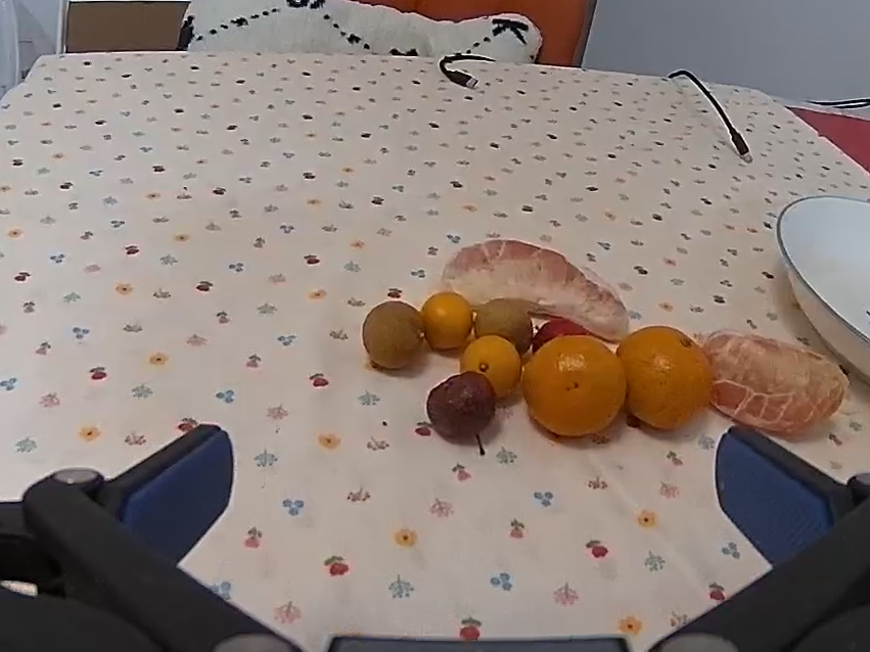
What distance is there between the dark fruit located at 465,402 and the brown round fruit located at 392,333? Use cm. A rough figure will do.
about 4cm
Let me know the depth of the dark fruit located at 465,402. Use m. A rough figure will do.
about 0.27m
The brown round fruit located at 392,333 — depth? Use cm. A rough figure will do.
about 30cm
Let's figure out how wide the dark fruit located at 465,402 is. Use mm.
about 25mm
